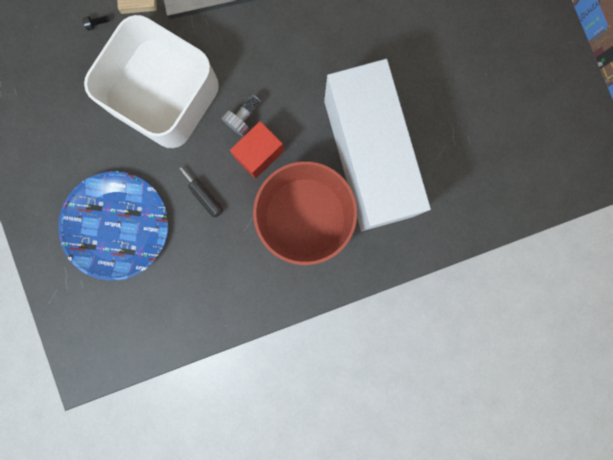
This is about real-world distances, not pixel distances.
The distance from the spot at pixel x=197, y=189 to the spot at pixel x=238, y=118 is 139 mm.
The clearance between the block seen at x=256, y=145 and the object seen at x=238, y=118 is 12 mm.
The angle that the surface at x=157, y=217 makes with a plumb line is 66°.
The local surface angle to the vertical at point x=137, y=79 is 90°.
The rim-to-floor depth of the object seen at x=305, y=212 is 95 mm.
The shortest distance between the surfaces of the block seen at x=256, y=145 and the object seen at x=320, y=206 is 31 mm.
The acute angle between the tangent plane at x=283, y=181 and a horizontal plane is 82°.
